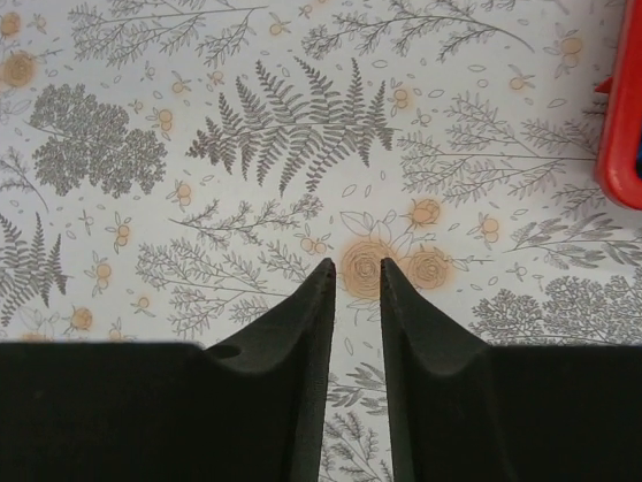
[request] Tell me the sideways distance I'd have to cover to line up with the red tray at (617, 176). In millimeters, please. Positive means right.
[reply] 127
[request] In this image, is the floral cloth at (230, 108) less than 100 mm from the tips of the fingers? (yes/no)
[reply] no
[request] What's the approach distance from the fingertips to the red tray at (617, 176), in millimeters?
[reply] 73
